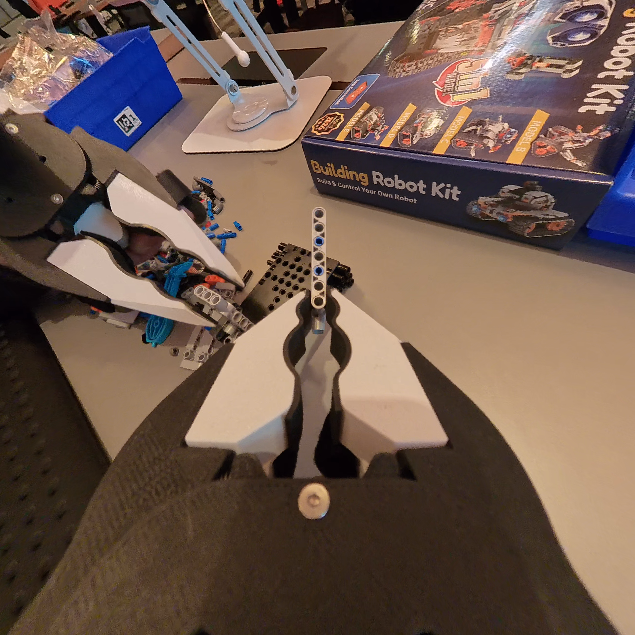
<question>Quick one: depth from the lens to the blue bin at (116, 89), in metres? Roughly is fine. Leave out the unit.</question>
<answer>0.46</answer>
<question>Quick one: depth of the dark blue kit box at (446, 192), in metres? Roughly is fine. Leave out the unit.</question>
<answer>0.20</answer>
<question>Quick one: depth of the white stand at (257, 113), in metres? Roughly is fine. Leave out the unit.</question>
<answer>0.40</answer>
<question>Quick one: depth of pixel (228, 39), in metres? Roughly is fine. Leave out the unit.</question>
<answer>0.33</answer>
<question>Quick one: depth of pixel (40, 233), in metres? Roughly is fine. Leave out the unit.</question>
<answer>0.16</answer>
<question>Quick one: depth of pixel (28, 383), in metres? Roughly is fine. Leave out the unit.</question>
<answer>0.27</answer>
